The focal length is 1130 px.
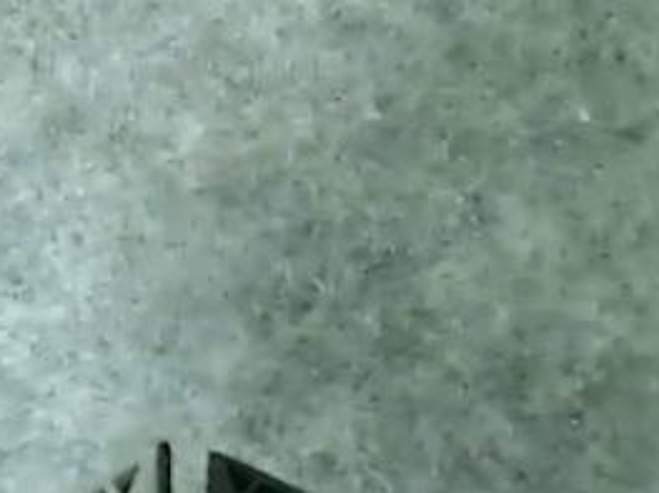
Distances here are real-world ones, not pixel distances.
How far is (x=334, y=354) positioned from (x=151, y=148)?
0.125ft

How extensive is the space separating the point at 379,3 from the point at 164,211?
0.041 meters

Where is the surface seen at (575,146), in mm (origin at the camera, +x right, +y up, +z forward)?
(33, 13, 154)

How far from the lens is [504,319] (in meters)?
0.153

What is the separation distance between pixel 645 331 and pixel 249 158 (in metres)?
0.058

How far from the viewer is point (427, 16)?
156mm

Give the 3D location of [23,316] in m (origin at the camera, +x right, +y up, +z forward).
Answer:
(-0.043, -0.010, 0.156)

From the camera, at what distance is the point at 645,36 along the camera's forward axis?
155 mm

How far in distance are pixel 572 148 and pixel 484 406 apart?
3.7cm

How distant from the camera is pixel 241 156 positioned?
0.156 m

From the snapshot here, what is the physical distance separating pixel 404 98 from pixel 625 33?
0.101 feet

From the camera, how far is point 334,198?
15.5cm

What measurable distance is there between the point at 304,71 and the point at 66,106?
34 mm

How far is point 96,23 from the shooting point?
15.9 cm

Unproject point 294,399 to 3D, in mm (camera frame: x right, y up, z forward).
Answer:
(-5, -21, 153)

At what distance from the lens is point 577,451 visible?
15.1cm

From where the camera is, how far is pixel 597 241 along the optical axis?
6.02 inches

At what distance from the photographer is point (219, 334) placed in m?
0.155
